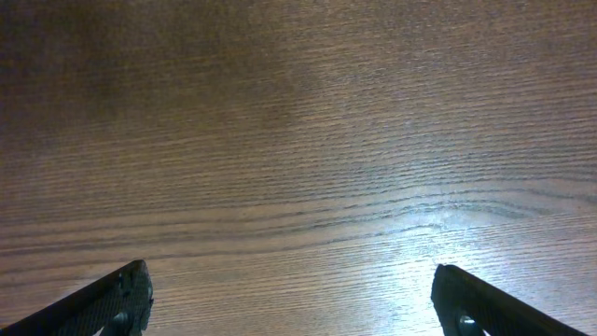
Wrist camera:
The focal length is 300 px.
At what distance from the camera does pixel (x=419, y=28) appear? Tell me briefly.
Estimated at 5.9 inches.
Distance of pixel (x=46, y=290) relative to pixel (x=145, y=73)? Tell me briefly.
Somewhere around 5.6 inches.
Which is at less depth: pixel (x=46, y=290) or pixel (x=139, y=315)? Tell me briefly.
That would be pixel (x=139, y=315).
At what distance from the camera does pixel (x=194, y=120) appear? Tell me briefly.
It's roughly 6.2 inches from the lens.
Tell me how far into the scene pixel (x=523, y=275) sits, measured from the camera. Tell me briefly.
The camera is 7.1 inches from pixel (x=523, y=275).
